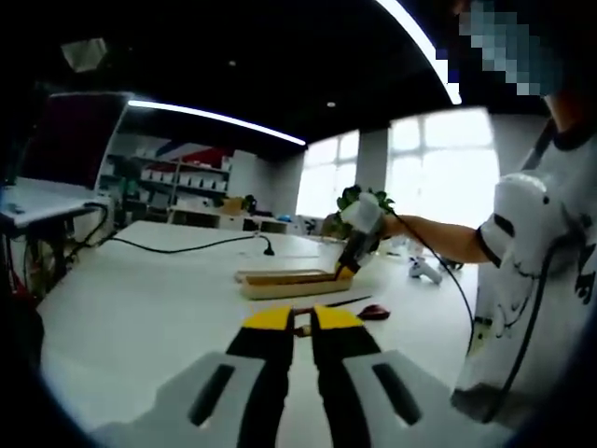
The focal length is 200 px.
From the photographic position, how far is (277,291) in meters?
0.30

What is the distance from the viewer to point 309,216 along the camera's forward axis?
4208 millimetres

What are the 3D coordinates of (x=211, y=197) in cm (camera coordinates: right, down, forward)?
(-233.6, -62.7, 456.0)

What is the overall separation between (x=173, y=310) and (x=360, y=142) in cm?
357.6

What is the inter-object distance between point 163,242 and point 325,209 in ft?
11.39

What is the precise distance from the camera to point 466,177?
68.80 inches

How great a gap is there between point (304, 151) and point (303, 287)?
466.7 centimetres

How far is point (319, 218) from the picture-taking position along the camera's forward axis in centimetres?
386.5

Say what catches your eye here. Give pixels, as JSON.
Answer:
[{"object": "laptop stand", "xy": [37, 201]}, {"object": "white shirt", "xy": [532, 273]}, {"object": "case", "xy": [284, 280]}]

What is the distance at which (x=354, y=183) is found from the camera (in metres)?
3.24

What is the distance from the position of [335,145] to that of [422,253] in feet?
10.40

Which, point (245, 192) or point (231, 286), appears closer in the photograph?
point (231, 286)

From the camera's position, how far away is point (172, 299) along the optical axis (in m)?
0.22

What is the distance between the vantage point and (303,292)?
0.34 metres

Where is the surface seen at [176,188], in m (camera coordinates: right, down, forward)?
(-3.097, -0.833, 4.013)

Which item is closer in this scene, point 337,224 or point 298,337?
point 298,337

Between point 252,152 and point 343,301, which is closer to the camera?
point 343,301

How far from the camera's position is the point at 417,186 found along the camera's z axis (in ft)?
7.70
